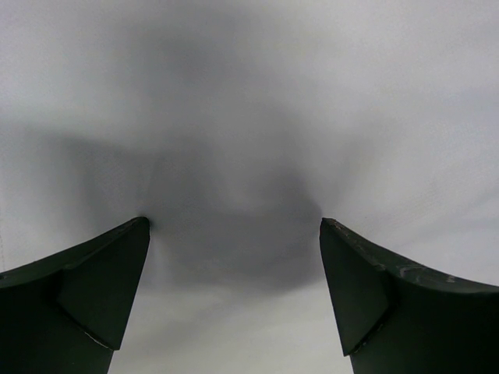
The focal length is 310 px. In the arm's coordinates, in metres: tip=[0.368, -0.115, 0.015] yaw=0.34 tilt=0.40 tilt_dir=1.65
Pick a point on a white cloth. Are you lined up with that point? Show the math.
White cloth: pixel (236, 121)
Spot straight below the gripper: (232, 221)
Gap right in the picture ~ 0.002 m
Gap up in the picture ~ 0.050 m
Picture right, in the arm's axes = (cos(yaw), sin(yaw)) = (cos(0.34), sin(0.34)) = (0.943, 0.333)
Picture up, in the arm's axes = (-sin(yaw), cos(yaw)) = (-0.333, 0.943)
Move = gap right * picture right + gap up * picture up = 0.002 * (0.943, 0.333) + 0.050 * (-0.333, 0.943) = (-0.015, 0.048) m
New position = tip + move = (0.368, -0.115) + (-0.015, 0.048) = (0.353, -0.067) m
Distance to move = sqrt((-0.015)**2 + 0.048**2) = 0.050 m
Lined up (within 0.02 m)? 0.050 >= 0.02, so no
